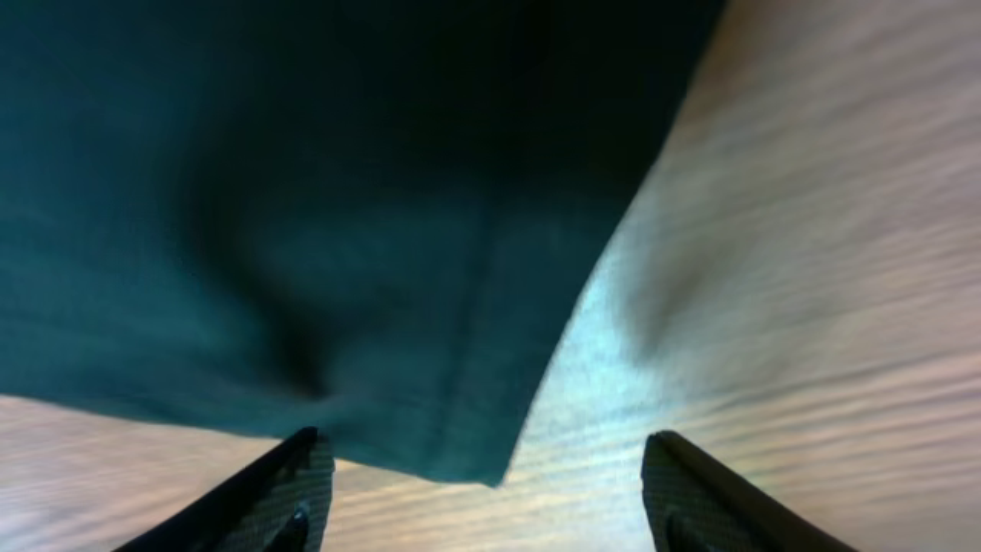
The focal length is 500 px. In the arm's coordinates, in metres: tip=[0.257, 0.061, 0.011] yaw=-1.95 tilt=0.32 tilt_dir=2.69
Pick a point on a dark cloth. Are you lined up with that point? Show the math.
Dark cloth: pixel (322, 178)
Going straight down, the gripper lands at: (487, 375)
Offset right in the picture ≈ -0.026 m
Offset up in the picture ≈ 0.048 m
Picture right, in the arm's axes = (cos(yaw), sin(yaw)) = (cos(-1.95), sin(-1.95)) = (-0.370, -0.929)
Picture up, in the arm's axes = (-sin(yaw), cos(yaw)) = (0.929, -0.370)
Move = offset right × picture right + offset up × picture up = -0.026 × (-0.370, -0.929) + 0.048 × (0.929, -0.370) = (0.054, 0.006) m
Goal = tip + move = (0.257, 0.061) + (0.054, 0.006) = (0.311, 0.067) m
Length of the move = √(0.054² + 0.006²) = 0.054 m
Lined up (within 0.02 m)? 0.054 ≥ 0.02, so no
